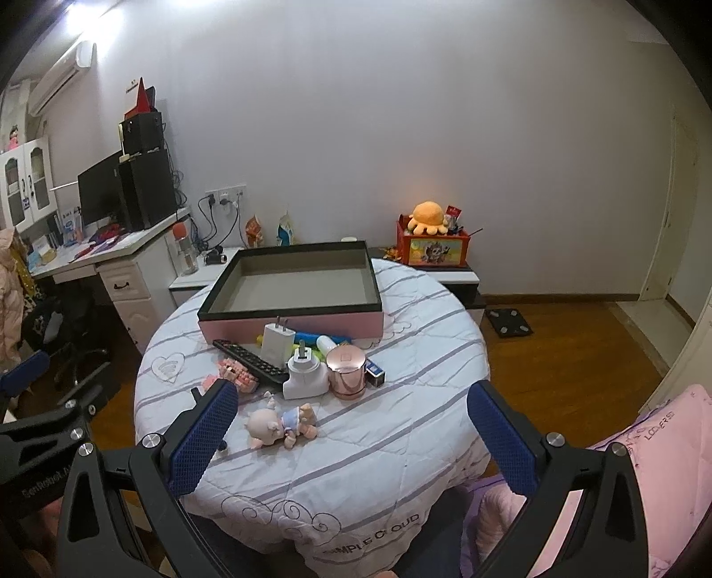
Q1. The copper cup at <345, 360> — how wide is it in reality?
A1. 4cm

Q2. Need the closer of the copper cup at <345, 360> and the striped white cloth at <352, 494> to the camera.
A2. the striped white cloth

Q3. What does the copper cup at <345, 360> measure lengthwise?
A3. 7cm

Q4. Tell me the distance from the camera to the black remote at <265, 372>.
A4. 32cm

